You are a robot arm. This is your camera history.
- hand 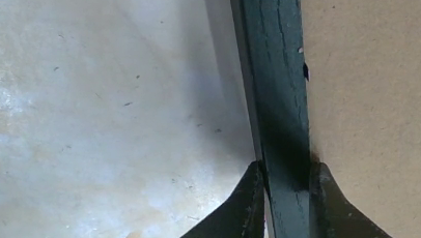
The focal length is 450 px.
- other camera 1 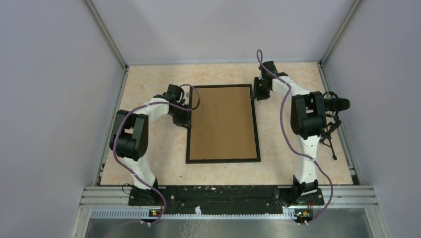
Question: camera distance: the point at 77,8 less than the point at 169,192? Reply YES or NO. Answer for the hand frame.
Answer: YES

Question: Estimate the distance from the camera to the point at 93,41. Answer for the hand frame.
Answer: 12.0 centimetres

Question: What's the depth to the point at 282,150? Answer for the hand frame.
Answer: 13.9 centimetres

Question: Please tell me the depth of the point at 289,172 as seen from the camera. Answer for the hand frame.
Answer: 14.4 centimetres

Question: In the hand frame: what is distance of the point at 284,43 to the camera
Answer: 12.0 centimetres

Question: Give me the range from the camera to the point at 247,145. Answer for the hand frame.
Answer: 14.7 centimetres

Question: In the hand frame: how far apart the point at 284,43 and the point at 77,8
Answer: 5.2 centimetres

